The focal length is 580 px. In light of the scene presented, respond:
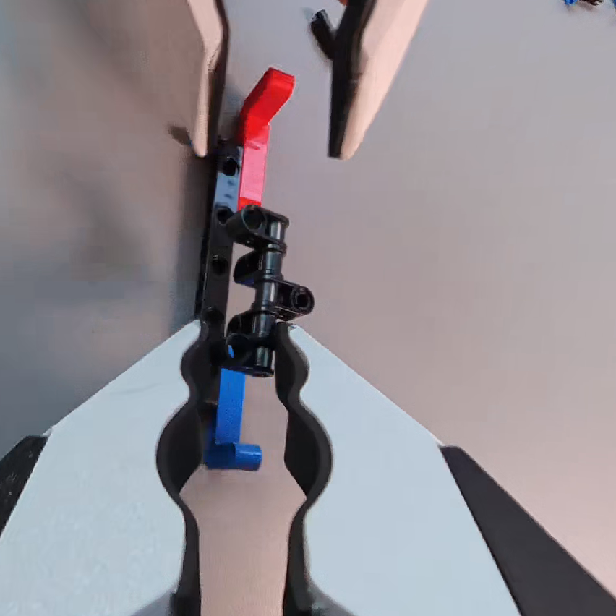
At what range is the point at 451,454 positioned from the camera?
0.305 feet

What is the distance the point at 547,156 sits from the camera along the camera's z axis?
0.27 m

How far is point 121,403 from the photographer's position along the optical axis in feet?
0.33

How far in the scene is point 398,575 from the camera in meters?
0.07

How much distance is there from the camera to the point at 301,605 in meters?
0.07

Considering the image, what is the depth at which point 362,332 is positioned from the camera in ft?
0.67

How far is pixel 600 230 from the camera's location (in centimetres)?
27.6

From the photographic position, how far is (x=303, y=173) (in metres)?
0.21
